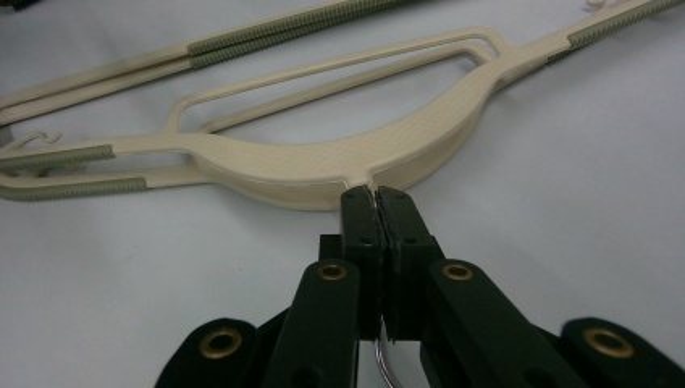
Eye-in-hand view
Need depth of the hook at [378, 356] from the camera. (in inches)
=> 4.2 inches.
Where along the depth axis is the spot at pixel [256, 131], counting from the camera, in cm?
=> 17.4 centimetres.
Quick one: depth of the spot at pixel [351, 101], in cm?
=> 17.5 centimetres.
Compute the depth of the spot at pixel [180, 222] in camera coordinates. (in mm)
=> 156 millimetres.
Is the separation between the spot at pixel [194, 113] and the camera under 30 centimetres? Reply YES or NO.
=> YES.
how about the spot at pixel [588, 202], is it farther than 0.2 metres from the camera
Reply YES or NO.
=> NO.
